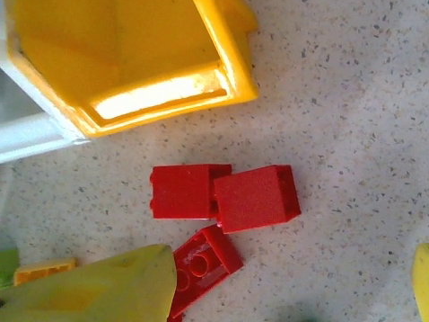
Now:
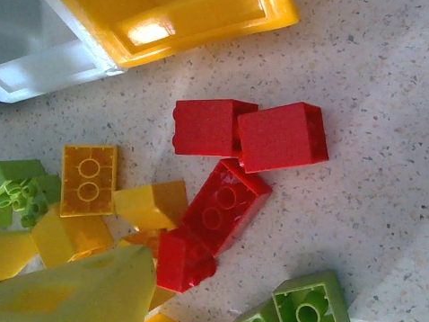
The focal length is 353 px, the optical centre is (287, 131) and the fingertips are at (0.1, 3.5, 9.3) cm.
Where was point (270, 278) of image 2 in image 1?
out of view
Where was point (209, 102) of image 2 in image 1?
[185, 167]
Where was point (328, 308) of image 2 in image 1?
out of view
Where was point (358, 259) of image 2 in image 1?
[335, 307]
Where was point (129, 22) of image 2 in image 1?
[97, 98]
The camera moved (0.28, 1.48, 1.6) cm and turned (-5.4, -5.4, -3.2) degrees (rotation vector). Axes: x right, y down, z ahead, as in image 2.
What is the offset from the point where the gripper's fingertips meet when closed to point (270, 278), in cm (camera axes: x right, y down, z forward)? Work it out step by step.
Same point in image 1: out of view, so can't triangulate
Depth ≈ 21.4 cm
Right of the camera = (x - centre x) · depth / focal length = (270 - 287) · 21.4 / 353 = -1.0 cm
Down from the camera = (y - centre y) · depth / focal length = (278 - 131) · 21.4 / 353 = 8.9 cm
Offset = (right, down, depth) - fingertips = (-1.0, 8.9, 21.4) - (0.1, 3.5, 9.3) = (-1.1, 5.4, 12.1) cm
Is that point where the fingertips would close? no
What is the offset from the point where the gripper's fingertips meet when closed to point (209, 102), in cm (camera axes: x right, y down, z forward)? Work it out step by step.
Same point in image 1: (185, 167)
Lens distortion: small
Without the rotation = (185, 167) rotated by (5.4, 5.4, 3.2) degrees = (220, 128)
Shift in y = 128 - 102 = 26 px
Pixels from centre = 128 - 131 = -3 px
Depth = (focal length · move down - pixels from centre · move ahead) / shift = (353 · 1.48 - (-3) · 1.6) / 26 = (522.44 - (-4.8)) / 26 = 527.24 / 26 = 20.3 cm
Right of the camera = (x - centre x) · depth / focal length = (209 - 287) · 20.3 / 353 = -4.5 cm
Down from the camera = (y - centre y) · depth / focal length = (102 - 131) · 20.3 / 353 = -1.7 cm
Offset = (right, down, depth) - fingertips = (-4.5, -1.7, 20.3) - (0.1, 3.5, 9.3) = (-4.6, -5.2, 11.0) cm
Is that point where the fingertips would close? no
